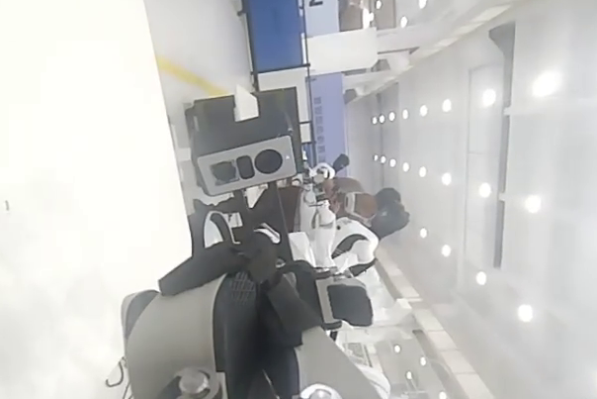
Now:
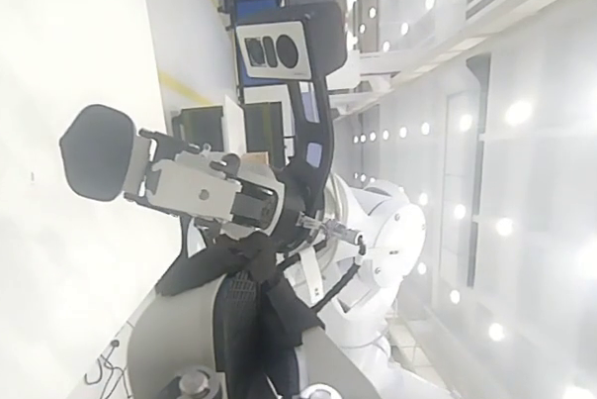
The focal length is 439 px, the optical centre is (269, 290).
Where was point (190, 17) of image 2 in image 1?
[198, 4]
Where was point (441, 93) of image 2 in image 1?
[463, 67]
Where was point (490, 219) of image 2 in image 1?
[517, 197]
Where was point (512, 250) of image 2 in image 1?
[541, 229]
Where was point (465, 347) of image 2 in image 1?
[492, 331]
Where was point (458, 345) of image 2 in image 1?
[484, 329]
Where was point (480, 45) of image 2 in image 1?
[504, 14]
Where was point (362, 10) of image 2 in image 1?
out of view
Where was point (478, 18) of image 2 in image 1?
out of view
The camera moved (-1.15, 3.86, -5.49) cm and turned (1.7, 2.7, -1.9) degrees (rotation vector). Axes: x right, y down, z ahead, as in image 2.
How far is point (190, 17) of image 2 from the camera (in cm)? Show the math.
Same point in image 1: (198, 4)
Lens distortion: small
Corrected for the turn = (198, 4) rotated by (-1.7, -2.7, 1.9) degrees = (187, 17)
Disparity in x = 187 - 190 = -3 px, too small to triangulate
Depth by eye ~ 424.3 cm
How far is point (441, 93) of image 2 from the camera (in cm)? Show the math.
Same point in image 1: (463, 67)
Lens distortion: small
Corrected for the turn = (463, 67) rotated by (-1.7, -2.7, 1.9) degrees = (443, 93)
Disparity in x = 443 - 441 = 2 px, too small to triangulate
Depth by eye ~ 639.8 cm
